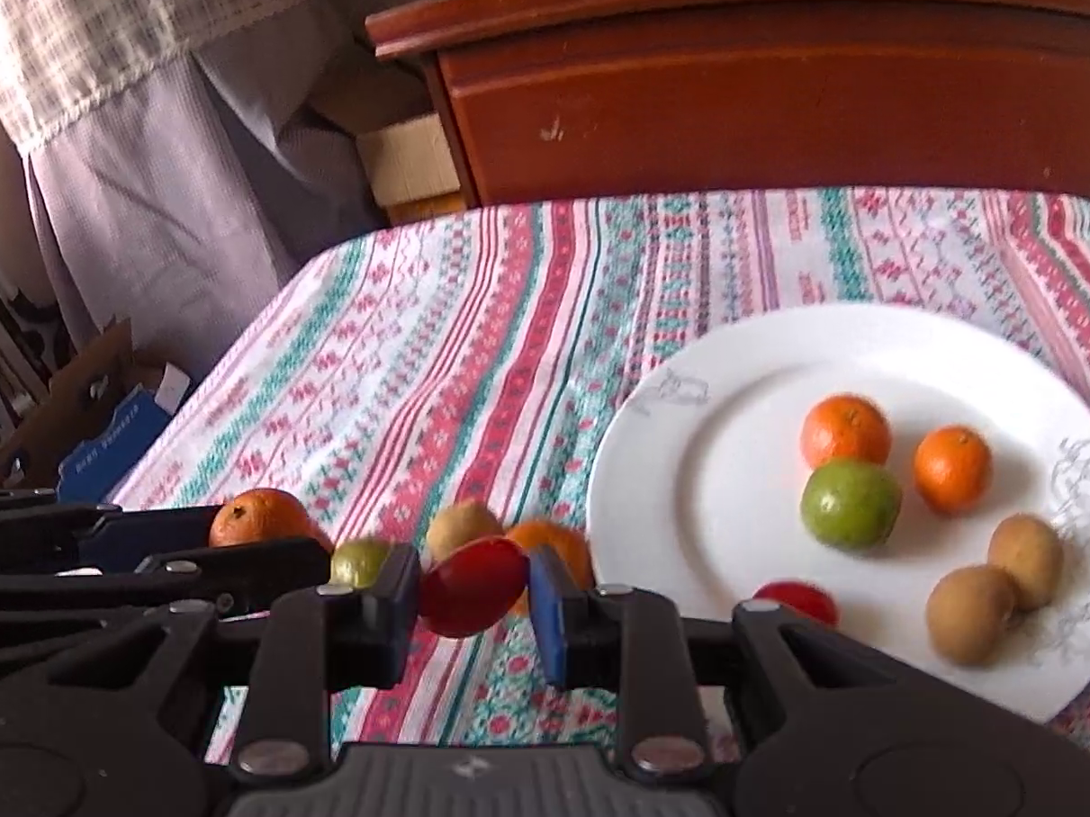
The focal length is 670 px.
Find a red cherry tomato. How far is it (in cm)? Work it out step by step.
Pixel: (471, 591)
Opposite edges: (425, 622), (524, 553)
Size in the image = √((524 − 425)² + (622 − 553)²) = 121 px
Real size ≈ 2.5 cm
Depth = focal length × real size / size in the image = 670 × 2.5 / 121 = 13.8 cm
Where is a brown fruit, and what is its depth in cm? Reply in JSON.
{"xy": [1026, 546], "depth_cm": 14.0}
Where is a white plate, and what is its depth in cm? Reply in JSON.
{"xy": [701, 473], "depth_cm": 23.4}
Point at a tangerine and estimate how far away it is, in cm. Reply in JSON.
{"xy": [846, 425], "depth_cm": 19.9}
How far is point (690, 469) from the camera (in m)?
0.235
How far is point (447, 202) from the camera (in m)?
0.587
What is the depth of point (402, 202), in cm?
60.7
